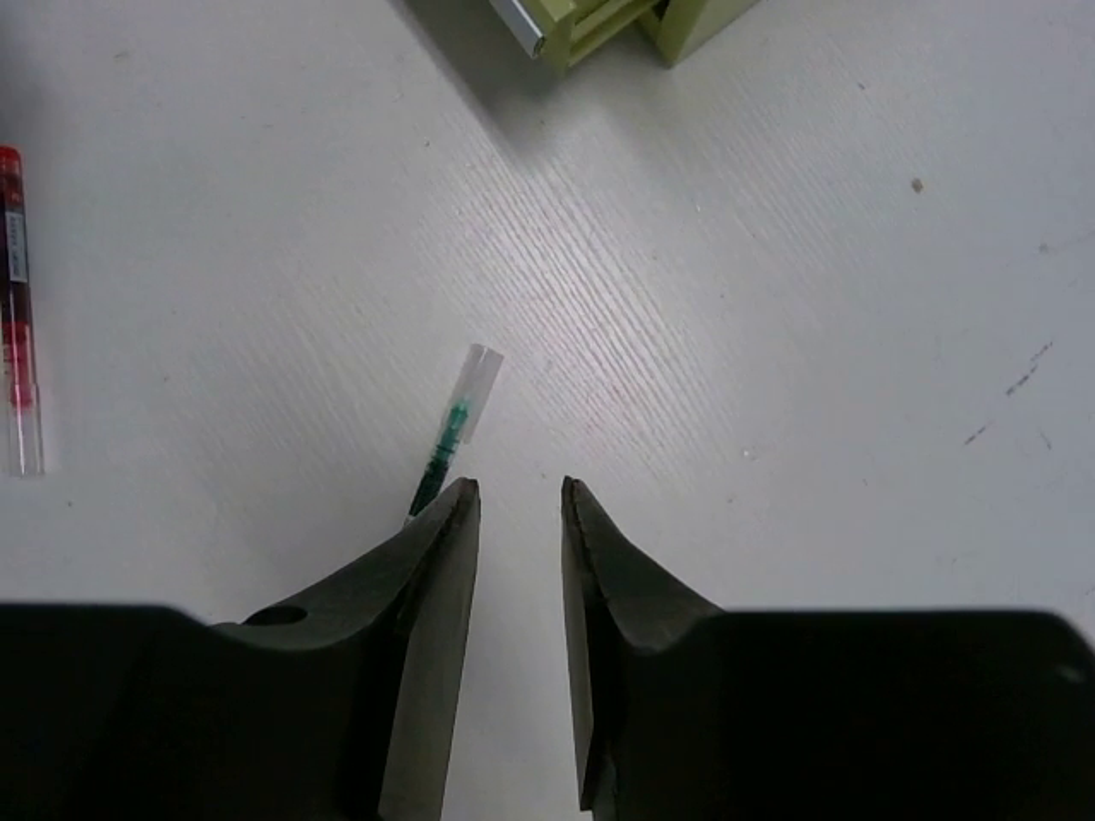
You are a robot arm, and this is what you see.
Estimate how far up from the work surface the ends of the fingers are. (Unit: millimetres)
162 millimetres

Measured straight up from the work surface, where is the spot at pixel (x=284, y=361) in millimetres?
0 millimetres

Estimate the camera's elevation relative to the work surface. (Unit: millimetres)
312 millimetres

